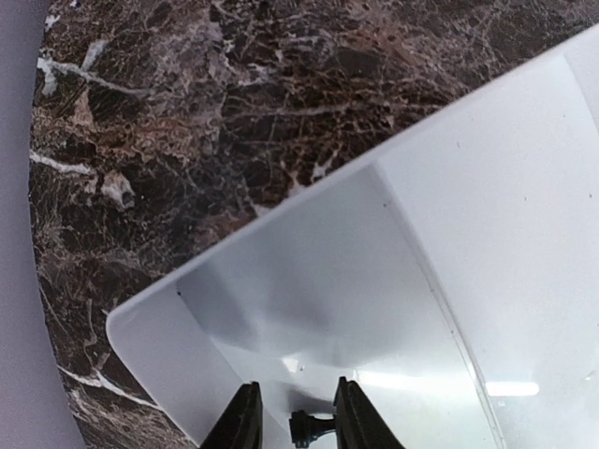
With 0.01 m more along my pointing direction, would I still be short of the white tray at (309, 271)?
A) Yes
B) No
A)
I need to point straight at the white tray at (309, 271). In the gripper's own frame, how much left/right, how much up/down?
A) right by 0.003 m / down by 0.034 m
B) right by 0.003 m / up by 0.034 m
B)
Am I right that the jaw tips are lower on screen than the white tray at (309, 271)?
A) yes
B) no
A)
